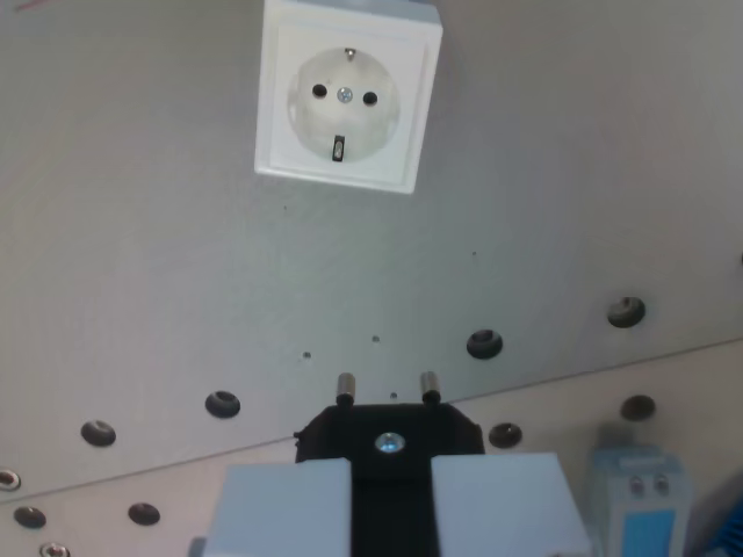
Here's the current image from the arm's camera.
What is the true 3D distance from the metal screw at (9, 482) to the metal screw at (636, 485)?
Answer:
They're about 33.5 cm apart.
